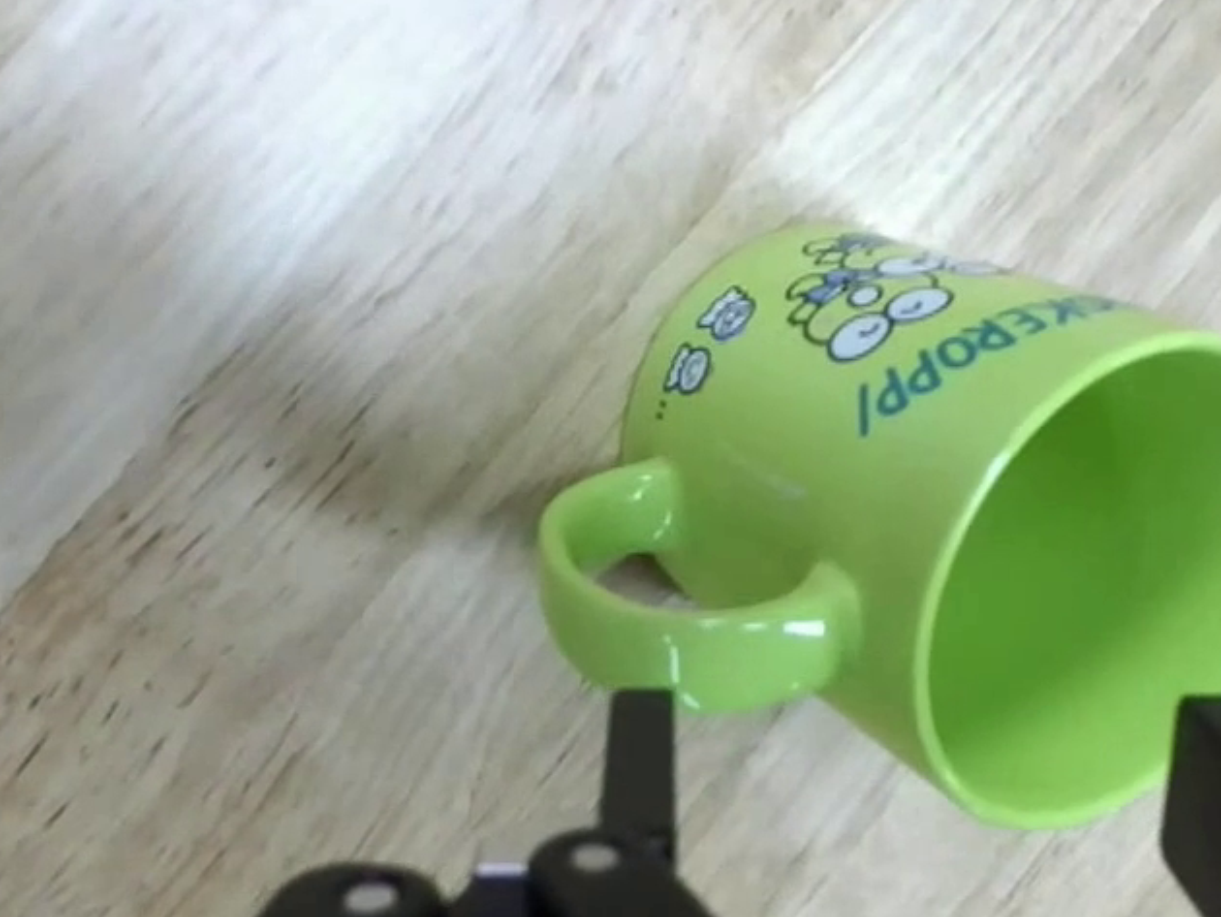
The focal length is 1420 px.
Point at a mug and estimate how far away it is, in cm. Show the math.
Location: (824, 462)
Opposite edges: (858, 728), (1017, 274)
Span in pixels = √((1017 − 858)² + (728 − 274)²) = 481 px
True span ≈ 7.8 cm
Distance from the camera = focal length × true span ÷ span in pixels = 1420 × 7.8 ÷ 481 = 23.0 cm
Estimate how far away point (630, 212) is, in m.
0.261
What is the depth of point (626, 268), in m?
0.265
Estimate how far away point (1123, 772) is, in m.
0.242
